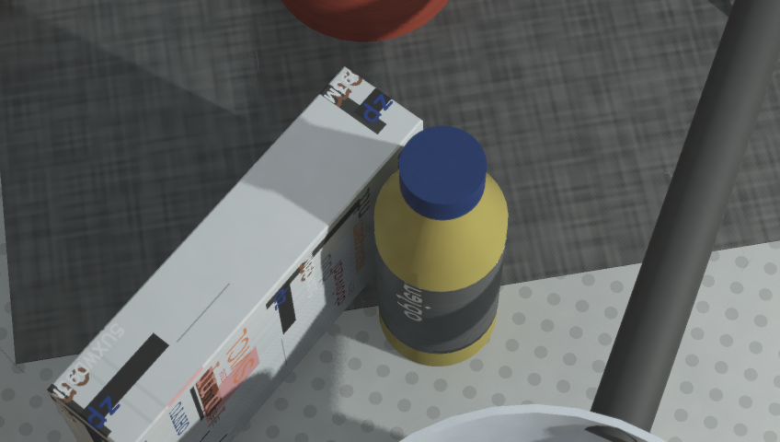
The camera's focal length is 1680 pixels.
> what depth is the bottle near (440, 249) at
(Unit: centimetres) Just the number.
59.2
> Guess how far the point at (687, 336) is from the lens. (Unit: centimetres) Just the number.
69.1
> Compute the depth of the point at (272, 179) in camera coordinates. (Unit: centimetres) Just the number.
62.2
> ok so the point at (93, 5) and the point at (208, 438), which one is further away from the camera in this shot
point at (93, 5)
